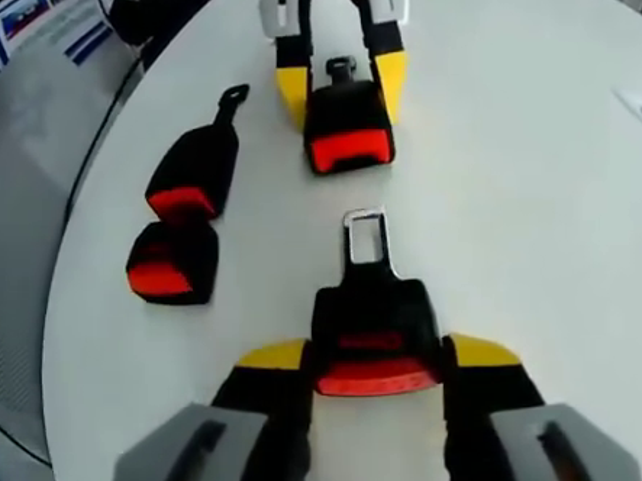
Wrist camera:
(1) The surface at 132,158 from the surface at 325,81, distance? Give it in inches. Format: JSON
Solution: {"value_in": 7.9}
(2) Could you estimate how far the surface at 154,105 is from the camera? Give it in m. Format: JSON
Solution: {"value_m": 0.304}
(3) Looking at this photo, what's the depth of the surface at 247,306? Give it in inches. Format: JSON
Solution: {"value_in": 6.1}
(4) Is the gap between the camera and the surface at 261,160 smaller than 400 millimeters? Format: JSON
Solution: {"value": true}
